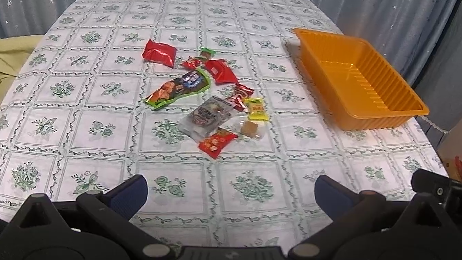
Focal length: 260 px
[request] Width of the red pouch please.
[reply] 4.1 cm.
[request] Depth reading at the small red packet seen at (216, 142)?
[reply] 33.3 cm.
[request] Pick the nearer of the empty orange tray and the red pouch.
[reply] The red pouch.
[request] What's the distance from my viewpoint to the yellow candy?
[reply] 40.1 cm.
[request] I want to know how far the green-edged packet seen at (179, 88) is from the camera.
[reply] 39.3 cm.
